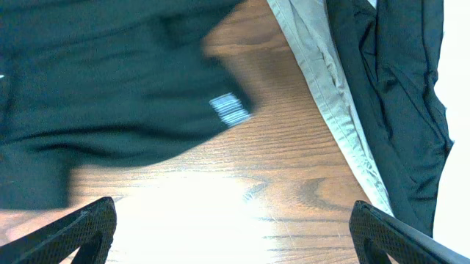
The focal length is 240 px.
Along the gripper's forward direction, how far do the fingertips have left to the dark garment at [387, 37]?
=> Something like 0.255 meters.
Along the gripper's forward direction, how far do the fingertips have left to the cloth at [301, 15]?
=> Something like 0.287 meters.
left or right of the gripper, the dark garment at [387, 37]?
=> Right!
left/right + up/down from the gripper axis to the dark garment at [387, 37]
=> It's 0.197 meters to the right and 0.054 meters up in the gripper's frame.
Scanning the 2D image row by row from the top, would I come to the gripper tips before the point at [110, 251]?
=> Yes.
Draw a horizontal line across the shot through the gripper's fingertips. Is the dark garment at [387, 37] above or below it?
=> The dark garment at [387, 37] appears above the gripper's fingertips in the shot.
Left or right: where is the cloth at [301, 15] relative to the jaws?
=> The cloth at [301, 15]? right.
